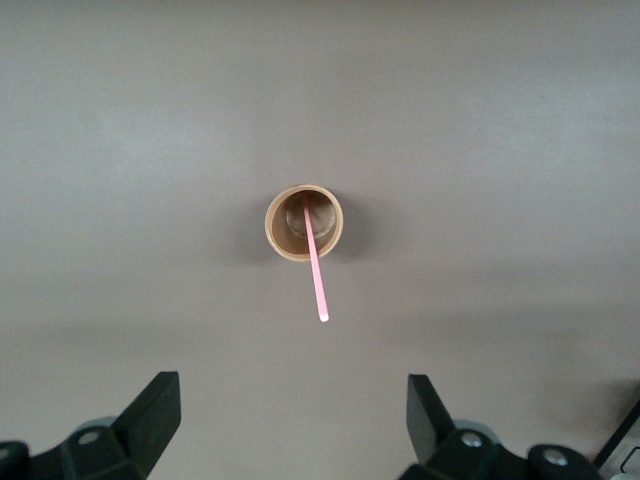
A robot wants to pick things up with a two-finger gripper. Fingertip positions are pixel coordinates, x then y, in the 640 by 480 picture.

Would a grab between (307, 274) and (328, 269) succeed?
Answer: Yes

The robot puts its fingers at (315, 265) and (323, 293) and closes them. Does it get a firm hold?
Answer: No

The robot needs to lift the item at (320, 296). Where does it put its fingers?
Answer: [[302, 268], [331, 260]]

